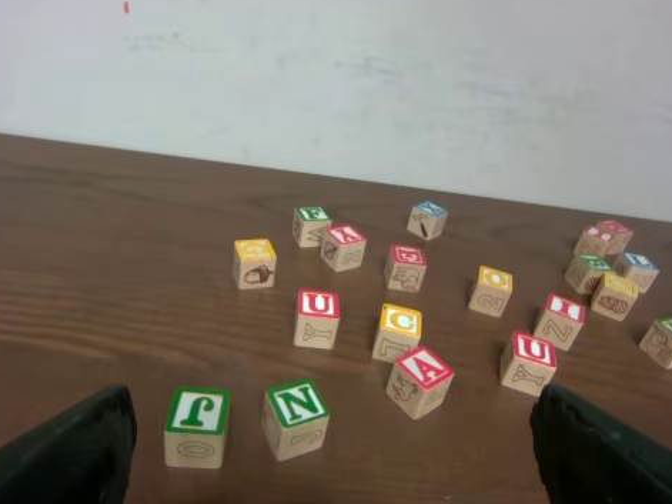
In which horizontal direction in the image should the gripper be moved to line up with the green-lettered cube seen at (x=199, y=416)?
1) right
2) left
2
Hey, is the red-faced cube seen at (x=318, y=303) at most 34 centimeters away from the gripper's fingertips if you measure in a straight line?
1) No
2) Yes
2
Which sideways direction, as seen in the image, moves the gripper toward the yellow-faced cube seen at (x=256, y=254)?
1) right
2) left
2
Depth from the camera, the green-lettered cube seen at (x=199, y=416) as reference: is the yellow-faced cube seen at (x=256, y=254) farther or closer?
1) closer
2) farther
2
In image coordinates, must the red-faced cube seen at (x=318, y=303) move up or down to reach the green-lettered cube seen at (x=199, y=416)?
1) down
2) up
1
